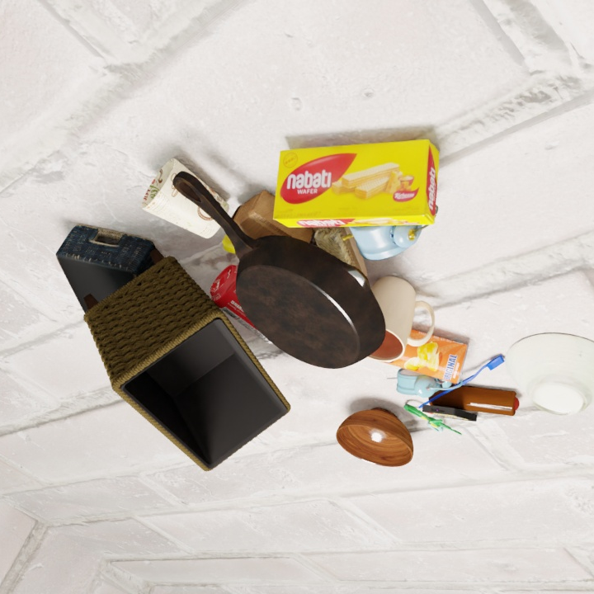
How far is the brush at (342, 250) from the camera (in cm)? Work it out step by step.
Opposite edges: (313, 235), (367, 269)
Actual size across the line of sight ≈ 9.0 cm
Size in the image = sqrt((367 - 313)^2 + (269 - 235)^2) = 64 px
Focal length ≈ 760 px
Depth = focal length * actual size / size in the image = 760 * 9.0 / 64 = 106.9 cm
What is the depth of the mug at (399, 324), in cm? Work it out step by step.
Opposite edges: (392, 275), (392, 362)
Actual size across the line of sight ≈ 12.4 cm
Size in the image = 362 - 275 = 87 px
Depth = focal length * actual size / size in the image = 760 * 12.4 / 87 = 108.3 cm
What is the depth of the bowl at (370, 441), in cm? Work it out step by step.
Opposite edges: (336, 437), (411, 437)
Actual size across the line of sight ≈ 14.0 cm
Size in the image = 411 - 336 = 75 px
Depth = focal length * actual size / size in the image = 760 * 14.0 / 75 = 141.9 cm
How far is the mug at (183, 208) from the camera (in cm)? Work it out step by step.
Opposite edges: (145, 191), (220, 228)
Actual size across the line of sight ≈ 11.8 cm
Size in the image = sqrt((220 - 145)^2 + (228 - 191)^2) = 84 px
Depth = focal length * actual size / size in the image = 760 * 11.8 / 84 = 106.8 cm
